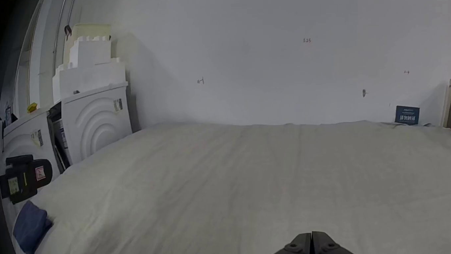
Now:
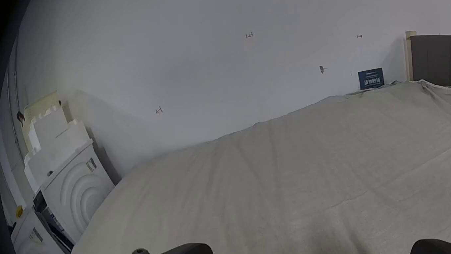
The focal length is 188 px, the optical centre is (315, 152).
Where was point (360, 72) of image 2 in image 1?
[398, 106]
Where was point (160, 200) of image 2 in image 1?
[174, 156]
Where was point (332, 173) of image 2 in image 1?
[352, 181]
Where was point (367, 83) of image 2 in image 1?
[402, 119]
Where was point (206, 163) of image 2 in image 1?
[230, 140]
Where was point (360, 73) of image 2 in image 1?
[398, 107]
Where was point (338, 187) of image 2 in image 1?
[355, 193]
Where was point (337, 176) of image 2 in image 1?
[356, 184]
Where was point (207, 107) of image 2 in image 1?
[247, 94]
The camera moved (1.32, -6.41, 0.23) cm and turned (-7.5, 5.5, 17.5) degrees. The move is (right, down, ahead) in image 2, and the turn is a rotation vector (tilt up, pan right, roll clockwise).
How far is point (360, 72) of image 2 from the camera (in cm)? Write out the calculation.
In image 1: (398, 106)
Lens distortion: too large to triangulate
Estimated depth ≈ 106.8 cm
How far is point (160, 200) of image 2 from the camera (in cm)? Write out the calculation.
In image 1: (174, 156)
Lens distortion: too large to triangulate
Estimated depth ≈ 48.9 cm
